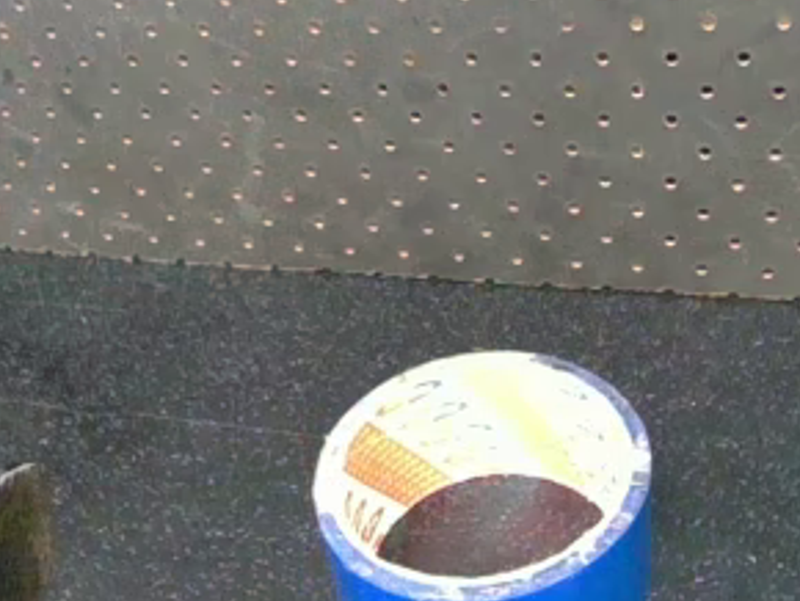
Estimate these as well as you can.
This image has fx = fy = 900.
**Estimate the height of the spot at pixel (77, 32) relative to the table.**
118 millimeters

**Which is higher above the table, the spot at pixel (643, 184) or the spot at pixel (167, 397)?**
the spot at pixel (643, 184)

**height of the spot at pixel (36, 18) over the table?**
124 millimeters

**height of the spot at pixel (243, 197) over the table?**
34 millimeters

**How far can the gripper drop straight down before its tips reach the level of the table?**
172 millimeters

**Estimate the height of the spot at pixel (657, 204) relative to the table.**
42 millimeters

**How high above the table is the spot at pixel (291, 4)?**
129 millimeters

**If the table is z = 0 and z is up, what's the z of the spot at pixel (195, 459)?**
0 millimeters

